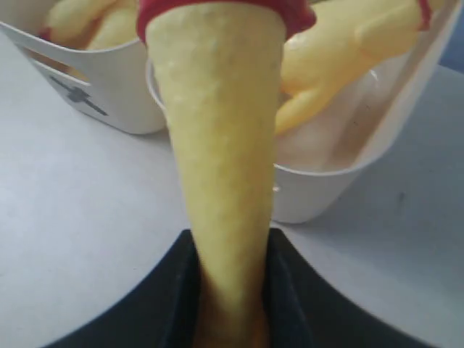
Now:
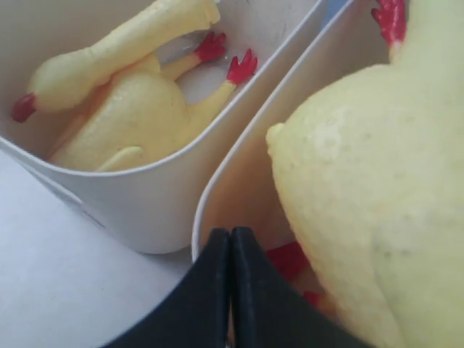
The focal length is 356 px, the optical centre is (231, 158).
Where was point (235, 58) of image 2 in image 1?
out of view
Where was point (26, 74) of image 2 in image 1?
[36, 16]
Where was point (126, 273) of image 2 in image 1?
[126, 151]
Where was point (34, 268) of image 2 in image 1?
[62, 154]
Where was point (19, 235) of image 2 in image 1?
[48, 135]
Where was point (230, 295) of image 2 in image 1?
on the gripper
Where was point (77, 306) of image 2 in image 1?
[95, 172]
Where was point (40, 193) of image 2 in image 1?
[57, 107]
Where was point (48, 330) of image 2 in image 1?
[79, 187]
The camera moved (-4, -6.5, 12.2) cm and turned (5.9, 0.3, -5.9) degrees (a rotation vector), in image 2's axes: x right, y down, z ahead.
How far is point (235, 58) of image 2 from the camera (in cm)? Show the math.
In image 1: out of view, so can't triangulate
Depth by eye ≈ 37.7 cm
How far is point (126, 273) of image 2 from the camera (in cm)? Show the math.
In image 1: (126, 151)
Lens distortion: small
With the camera's turn undone = (126, 151) rotated by (-5.9, -0.3, 5.9) degrees = (123, 177)
Parallax in y = 177 − 273 = -96 px
Pixels from centre = 177 − 158 = 19 px
Depth = (focal length × move down − pixels from centre × move ahead) / parallax = (356 × (-6.5) − 19 × 12.2) / (-96) = (-2314 − 231.8) / (-96) = -2545.8 / (-96) = 26.5 cm
